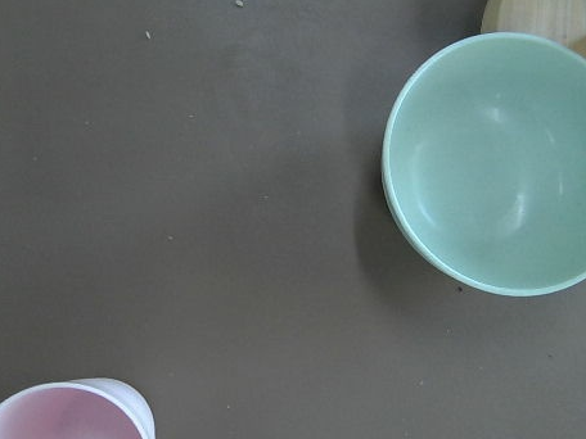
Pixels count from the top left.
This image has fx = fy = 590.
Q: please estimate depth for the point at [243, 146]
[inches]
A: 13.5in
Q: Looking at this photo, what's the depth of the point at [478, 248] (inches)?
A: 13.3in
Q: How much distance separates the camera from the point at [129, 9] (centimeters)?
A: 34.6cm
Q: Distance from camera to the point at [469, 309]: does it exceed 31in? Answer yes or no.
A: no
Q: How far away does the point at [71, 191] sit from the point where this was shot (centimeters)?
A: 33.1cm
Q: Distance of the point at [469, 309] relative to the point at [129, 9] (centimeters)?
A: 26.4cm
